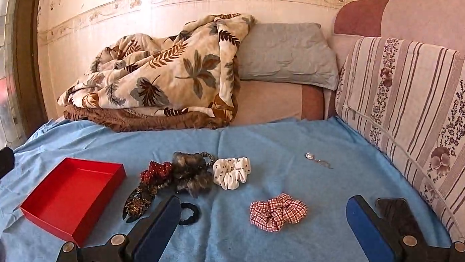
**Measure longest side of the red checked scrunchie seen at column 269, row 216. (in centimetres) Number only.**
10

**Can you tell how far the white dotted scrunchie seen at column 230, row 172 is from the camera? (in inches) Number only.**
18

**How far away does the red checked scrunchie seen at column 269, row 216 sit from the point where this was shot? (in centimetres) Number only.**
33

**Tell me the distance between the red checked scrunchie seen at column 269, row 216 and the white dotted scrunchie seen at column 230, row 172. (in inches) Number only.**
6

